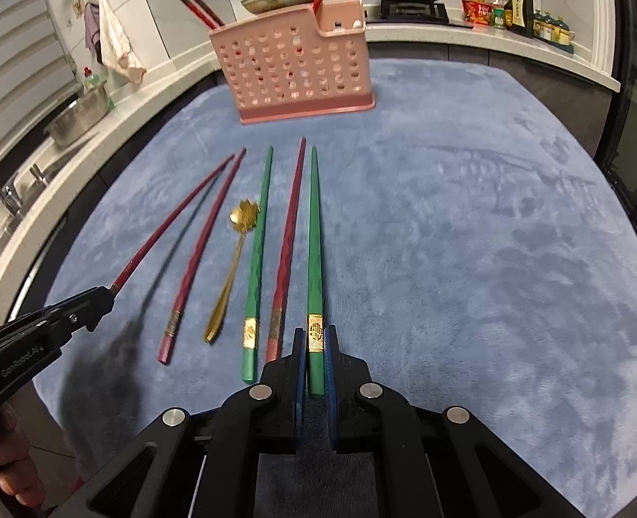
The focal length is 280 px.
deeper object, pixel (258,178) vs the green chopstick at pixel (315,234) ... Pixel (258,178)
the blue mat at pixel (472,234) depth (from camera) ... 176 mm
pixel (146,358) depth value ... 169 mm
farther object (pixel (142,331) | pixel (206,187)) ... Pixel (206,187)
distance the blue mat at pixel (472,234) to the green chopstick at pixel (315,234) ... 112 mm
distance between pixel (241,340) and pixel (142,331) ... 92 mm
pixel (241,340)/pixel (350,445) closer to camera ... Pixel (350,445)
